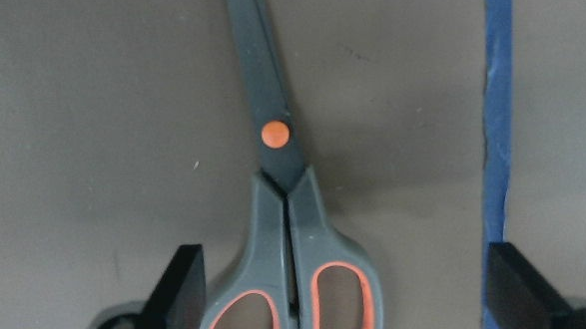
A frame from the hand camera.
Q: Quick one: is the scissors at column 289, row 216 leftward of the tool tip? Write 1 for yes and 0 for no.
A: 1
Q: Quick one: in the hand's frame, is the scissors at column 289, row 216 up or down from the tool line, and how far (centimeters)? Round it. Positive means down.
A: -2
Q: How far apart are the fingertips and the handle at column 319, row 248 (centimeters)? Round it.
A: 2
